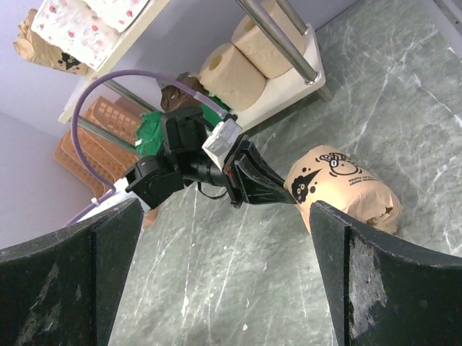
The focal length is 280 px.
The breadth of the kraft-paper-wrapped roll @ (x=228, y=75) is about 0.099 metres.
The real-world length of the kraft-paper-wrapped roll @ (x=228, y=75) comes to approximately 0.148 metres.
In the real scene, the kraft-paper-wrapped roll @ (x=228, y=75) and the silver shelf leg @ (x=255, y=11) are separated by 0.167 metres, point to point.
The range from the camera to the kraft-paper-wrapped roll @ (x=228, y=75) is 0.581 metres.
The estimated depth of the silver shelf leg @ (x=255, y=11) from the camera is 0.428 metres.
